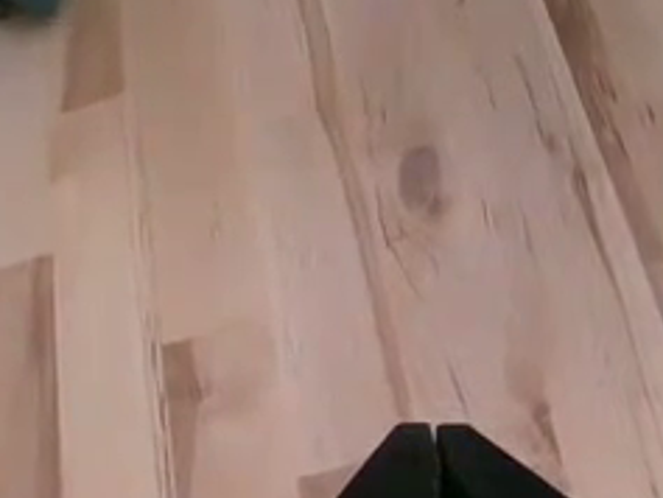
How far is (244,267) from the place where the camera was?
13.76 inches

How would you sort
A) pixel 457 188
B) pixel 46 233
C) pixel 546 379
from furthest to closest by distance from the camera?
pixel 46 233 → pixel 457 188 → pixel 546 379

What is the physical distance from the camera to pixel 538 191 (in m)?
0.329

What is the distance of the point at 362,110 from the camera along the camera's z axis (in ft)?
1.204

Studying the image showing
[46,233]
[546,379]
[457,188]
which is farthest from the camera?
[46,233]

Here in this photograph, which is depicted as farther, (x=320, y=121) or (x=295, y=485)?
(x=320, y=121)

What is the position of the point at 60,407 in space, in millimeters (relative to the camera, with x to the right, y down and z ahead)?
(-103, 60, 345)

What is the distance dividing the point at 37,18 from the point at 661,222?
30.5 centimetres

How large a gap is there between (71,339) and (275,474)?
0.342 feet

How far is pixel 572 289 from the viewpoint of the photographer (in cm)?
30.9

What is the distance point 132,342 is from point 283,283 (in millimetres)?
63

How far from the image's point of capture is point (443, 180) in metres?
0.342

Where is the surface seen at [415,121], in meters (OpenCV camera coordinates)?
(0.033, -0.049, 0.358)

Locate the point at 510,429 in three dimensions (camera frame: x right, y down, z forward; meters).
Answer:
(0.059, 0.059, 0.293)

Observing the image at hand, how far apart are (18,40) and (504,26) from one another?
231 millimetres

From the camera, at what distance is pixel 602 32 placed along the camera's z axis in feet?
1.155

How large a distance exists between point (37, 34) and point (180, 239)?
5.78 inches

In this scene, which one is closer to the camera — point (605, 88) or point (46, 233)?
point (605, 88)

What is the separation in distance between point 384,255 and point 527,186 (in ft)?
0.190

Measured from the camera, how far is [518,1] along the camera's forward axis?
370 millimetres

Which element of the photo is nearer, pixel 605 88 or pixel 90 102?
pixel 605 88

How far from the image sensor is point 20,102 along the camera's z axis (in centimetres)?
42.3

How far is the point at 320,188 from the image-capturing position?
1.168 ft
